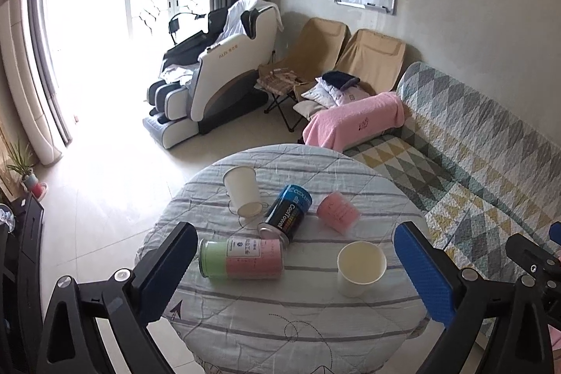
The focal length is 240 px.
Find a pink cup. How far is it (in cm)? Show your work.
Location: (337, 212)
Edges: (323, 200), (351, 226)
Apparent span = √((351 - 323)² + (226 - 200)²) = 38 px
Actual span ≈ 7.2 cm
Depth = focal length · actual span / apparent span = 240 · 7.2 / 38 = 45.5 cm
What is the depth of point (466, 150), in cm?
104.9
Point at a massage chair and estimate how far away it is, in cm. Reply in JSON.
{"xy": [217, 69], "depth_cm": 167.8}
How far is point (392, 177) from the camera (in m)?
1.084
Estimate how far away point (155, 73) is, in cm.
236.4
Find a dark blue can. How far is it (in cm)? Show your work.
Location: (286, 215)
Edges: (271, 207), (300, 222)
Apparent span = √((300 - 271)² + (222 - 207)²) = 33 px
Actual span ≈ 6.1 cm
Depth = focal length · actual span / apparent span = 240 · 6.1 / 33 = 44.4 cm
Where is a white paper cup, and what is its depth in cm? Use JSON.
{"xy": [361, 267], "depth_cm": 31.4}
